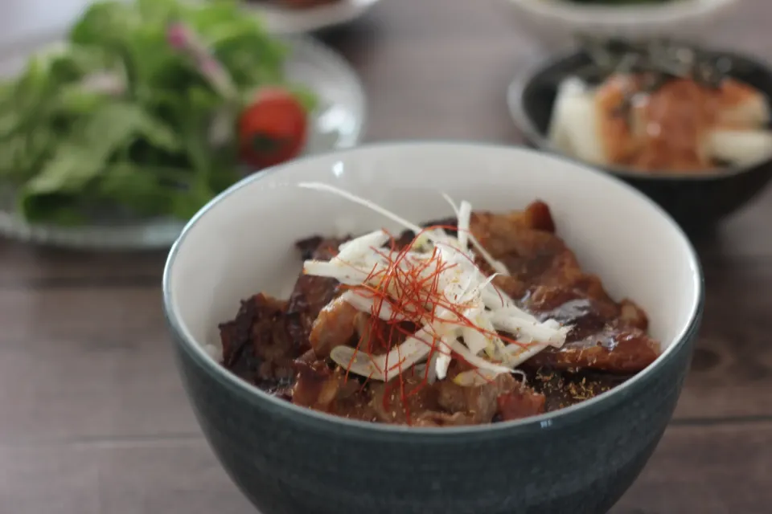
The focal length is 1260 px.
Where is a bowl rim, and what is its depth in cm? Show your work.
Pixel: (399, 429)
Opposite edges: (166, 316), (696, 328)
Span in pixels = √((696 − 166)² + (328 − 316)²) = 530 px
True span ≈ 14.8 cm
Depth = focal length × true span / span in pixels = 1260 × 14.8 / 530 = 35.2 cm
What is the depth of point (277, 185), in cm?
45.8
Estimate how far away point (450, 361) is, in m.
0.39
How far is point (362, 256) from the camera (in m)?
0.43
